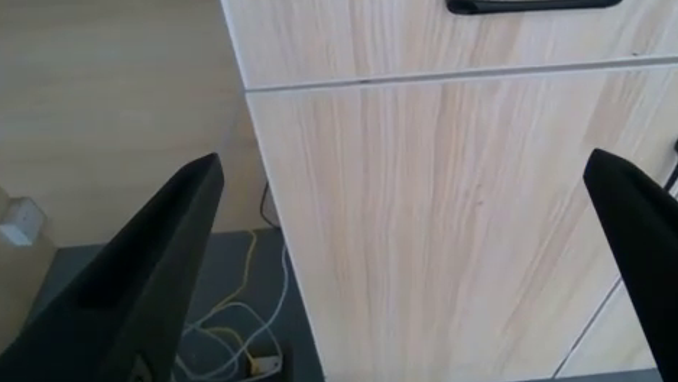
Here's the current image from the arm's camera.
Quick one: depth of pixel (x=537, y=156)?
49.9 cm
Quick one: depth of pixel (x=164, y=86)?
95.3 cm
Quick one: depth of pixel (x=211, y=142)?
107.3 cm
Quick one: depth of pixel (x=469, y=200)?
54.8 cm
Quick one: depth of pixel (x=26, y=311)?
124.9 cm
